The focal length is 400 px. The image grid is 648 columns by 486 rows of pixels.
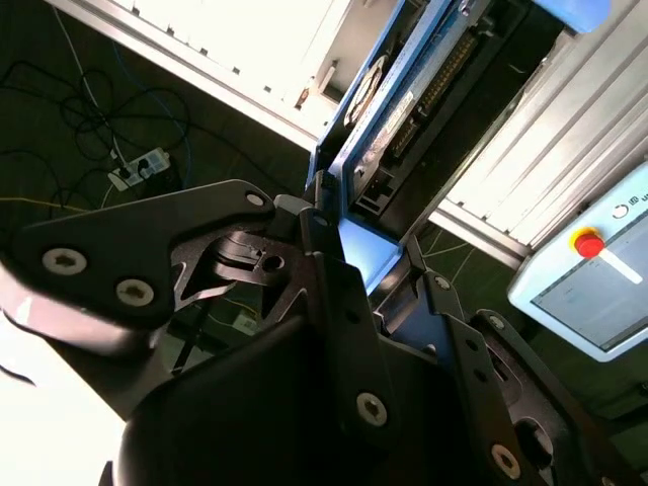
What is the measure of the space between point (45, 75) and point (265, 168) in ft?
2.494

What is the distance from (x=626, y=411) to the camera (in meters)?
1.885

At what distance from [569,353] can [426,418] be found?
200.5 centimetres

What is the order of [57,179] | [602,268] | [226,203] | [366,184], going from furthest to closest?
1. [57,179]
2. [602,268]
3. [366,184]
4. [226,203]

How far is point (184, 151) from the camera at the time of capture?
1377 mm

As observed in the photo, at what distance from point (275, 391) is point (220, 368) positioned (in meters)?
0.010

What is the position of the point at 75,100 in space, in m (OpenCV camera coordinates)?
(-0.816, -0.463, 1.309)

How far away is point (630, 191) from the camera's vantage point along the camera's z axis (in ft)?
1.497

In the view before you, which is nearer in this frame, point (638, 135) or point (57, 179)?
point (638, 135)

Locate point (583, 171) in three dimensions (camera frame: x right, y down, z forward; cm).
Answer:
(31.8, -8.5, 48.4)

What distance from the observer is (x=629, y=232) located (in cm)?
48.3

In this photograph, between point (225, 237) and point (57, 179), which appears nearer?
point (225, 237)

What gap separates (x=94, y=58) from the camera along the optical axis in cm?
124.3

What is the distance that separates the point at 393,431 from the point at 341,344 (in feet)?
0.058

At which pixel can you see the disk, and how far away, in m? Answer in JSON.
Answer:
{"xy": [401, 120], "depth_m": 0.125}

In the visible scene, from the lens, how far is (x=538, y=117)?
1.493ft

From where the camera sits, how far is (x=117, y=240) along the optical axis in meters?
0.076

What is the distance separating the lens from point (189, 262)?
0.309 feet
